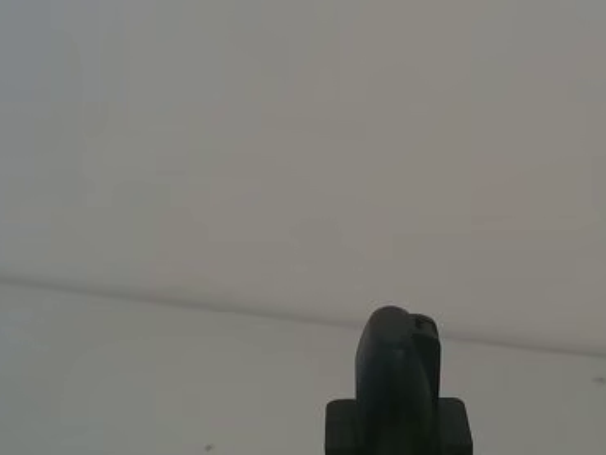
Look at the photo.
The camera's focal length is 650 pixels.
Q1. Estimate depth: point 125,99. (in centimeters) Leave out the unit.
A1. 58.6

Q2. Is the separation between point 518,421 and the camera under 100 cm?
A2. yes

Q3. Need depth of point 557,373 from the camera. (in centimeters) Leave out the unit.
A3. 50.9

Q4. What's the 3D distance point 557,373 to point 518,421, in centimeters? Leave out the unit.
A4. 7.8

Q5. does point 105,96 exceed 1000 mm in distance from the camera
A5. no

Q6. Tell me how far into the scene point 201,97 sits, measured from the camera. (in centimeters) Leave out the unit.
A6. 57.0

